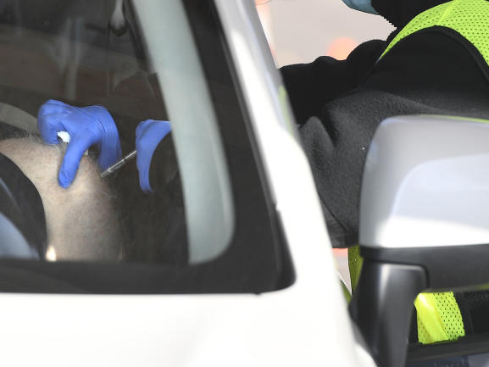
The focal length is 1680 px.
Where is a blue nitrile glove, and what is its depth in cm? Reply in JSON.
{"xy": [80, 135], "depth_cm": 171.3}
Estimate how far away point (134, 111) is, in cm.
170.9
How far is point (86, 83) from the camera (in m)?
1.699
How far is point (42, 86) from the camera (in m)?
1.708
